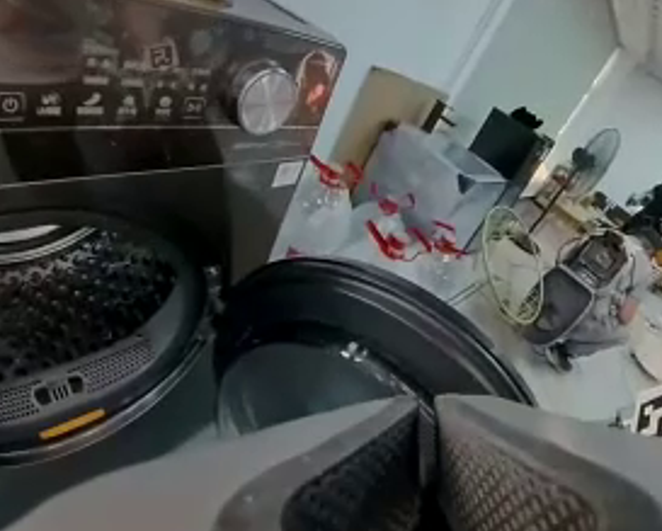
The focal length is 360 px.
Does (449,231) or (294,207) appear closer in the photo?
(294,207)

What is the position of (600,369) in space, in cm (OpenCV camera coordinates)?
(177.8, 77.6, 204.1)

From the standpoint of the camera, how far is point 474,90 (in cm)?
200.9

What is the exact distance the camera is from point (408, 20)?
121.7 cm

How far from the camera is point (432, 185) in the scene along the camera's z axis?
1422 mm

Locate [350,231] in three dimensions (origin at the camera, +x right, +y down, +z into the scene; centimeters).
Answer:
(6.3, -11.4, 123.3)

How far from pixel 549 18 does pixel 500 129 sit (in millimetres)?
991

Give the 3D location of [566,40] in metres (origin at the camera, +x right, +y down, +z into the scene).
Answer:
(1.885, -1.878, 2.260)

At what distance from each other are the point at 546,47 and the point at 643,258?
71.42 inches

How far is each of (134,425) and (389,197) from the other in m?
1.07

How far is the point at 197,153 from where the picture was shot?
0.32m

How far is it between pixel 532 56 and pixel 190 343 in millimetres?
2835

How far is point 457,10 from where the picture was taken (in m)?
1.30

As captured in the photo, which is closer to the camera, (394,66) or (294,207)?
(294,207)

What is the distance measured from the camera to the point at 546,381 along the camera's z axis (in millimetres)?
1813

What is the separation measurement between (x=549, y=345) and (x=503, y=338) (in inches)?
12.53

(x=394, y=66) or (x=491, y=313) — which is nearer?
(x=394, y=66)

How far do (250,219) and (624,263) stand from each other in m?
1.91

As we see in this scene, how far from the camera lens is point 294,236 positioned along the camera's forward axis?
3.744ft

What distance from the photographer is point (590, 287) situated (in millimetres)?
1533

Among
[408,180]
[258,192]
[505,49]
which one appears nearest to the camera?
[258,192]

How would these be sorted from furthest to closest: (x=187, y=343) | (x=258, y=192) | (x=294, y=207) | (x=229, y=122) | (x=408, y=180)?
(x=408, y=180)
(x=294, y=207)
(x=187, y=343)
(x=258, y=192)
(x=229, y=122)

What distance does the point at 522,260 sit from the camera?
2.82m
